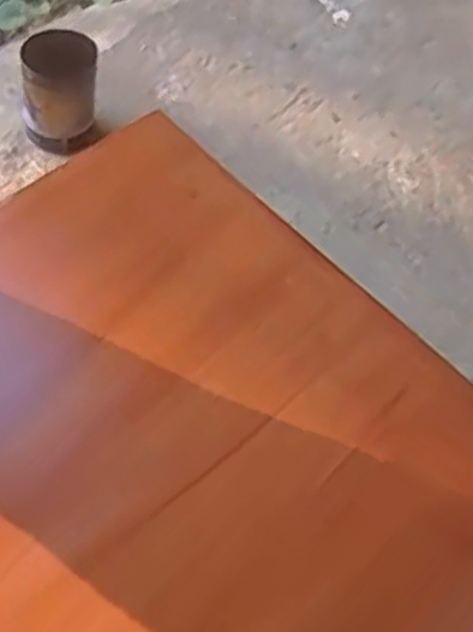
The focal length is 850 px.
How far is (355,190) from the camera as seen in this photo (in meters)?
1.208

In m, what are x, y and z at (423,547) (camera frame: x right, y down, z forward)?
(0.120, 0.147, 0.590)

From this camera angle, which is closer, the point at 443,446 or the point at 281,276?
the point at 443,446

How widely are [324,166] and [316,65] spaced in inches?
7.76

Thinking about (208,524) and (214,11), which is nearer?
(208,524)

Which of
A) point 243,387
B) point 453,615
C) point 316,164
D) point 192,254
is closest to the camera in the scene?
point 453,615

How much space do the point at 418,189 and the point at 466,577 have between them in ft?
2.396

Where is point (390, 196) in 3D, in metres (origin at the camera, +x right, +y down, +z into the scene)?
(0.217, -0.170, 1.211)

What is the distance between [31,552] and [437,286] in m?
0.723

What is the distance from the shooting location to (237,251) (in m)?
0.708

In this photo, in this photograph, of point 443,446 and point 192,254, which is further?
point 192,254

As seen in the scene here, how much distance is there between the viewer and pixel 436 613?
56.8cm

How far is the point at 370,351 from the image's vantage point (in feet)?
2.149

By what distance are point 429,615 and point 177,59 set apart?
37.13 inches

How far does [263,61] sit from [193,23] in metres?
0.135

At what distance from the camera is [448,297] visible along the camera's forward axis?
112.7cm

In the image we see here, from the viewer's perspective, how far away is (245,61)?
1.290m

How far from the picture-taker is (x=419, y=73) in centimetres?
133.0

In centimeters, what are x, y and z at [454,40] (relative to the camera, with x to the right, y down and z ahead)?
(37.2, -47.1, 144.0)

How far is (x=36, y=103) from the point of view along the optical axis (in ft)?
3.502

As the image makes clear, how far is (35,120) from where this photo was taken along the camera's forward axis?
3.607 ft

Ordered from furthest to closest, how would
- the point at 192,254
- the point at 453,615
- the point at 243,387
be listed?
1. the point at 192,254
2. the point at 243,387
3. the point at 453,615

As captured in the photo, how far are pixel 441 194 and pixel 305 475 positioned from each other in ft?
2.323
